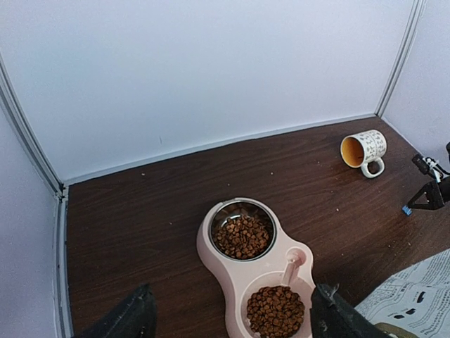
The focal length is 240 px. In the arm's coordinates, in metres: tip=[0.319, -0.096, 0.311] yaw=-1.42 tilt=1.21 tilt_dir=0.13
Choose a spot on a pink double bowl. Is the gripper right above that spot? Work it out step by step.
Pink double bowl: at (285, 264)
Going straight down, the gripper lands: below the image
Offset right in the image ≈ 0.093 m
Offset up in the image ≈ 0.125 m
Image right, in the arm's axes = (cos(yaw), sin(yaw)) = (cos(-1.42), sin(-1.42)) = (0.150, -0.989)
Image up, in the arm's axes = (-sin(yaw), cos(yaw)) = (0.989, 0.150)
Move = offset right * image right + offset up * image up = 0.093 * (0.150, -0.989) + 0.125 * (0.989, 0.150) = (0.138, -0.073) m
New position = tip + move = (0.319, -0.096) + (0.138, -0.073) = (0.457, -0.169) m
Length of the move = sqrt(0.138^2 + (-0.073)^2) = 0.156 m
Lined up (within 0.02 m)? 0.156 >= 0.02, so no
